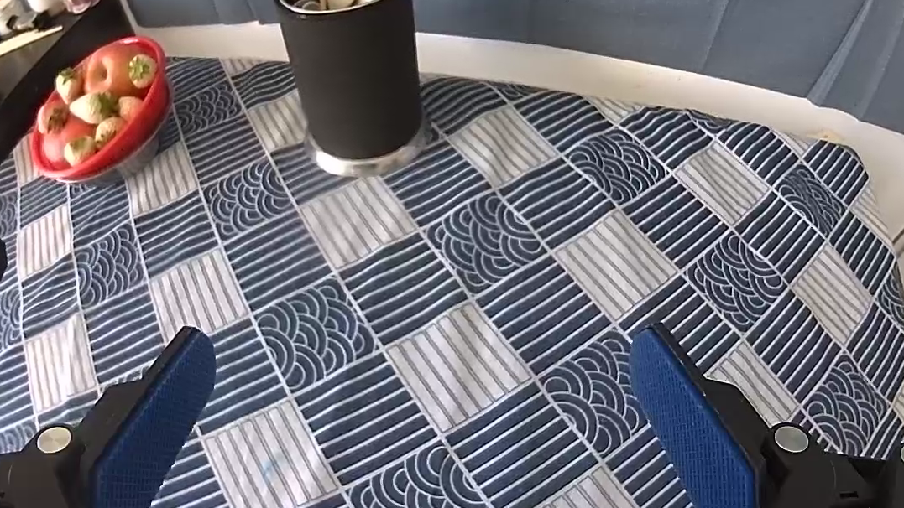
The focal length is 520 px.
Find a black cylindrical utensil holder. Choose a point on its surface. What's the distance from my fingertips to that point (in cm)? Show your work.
Where the fingertips would meet: at (419, 327), depth: about 12.9 cm
Black cylindrical utensil holder: at (354, 58), depth: about 36.6 cm
Ahead = object depth - fingertip depth = 36.6 - 12.9 = 23.7 cm
Right of the fingertips: about -4.5 cm
Down from the fingertips: about -12.9 cm
Distance = sqrt(ahead^2 + right^2 + down^2) = sqrt(23.7^2 + (-4.5)^2 + (-12.9)^2) = 27.4 cm
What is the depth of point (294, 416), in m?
0.317
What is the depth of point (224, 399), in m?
0.325
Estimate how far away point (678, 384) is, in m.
0.086
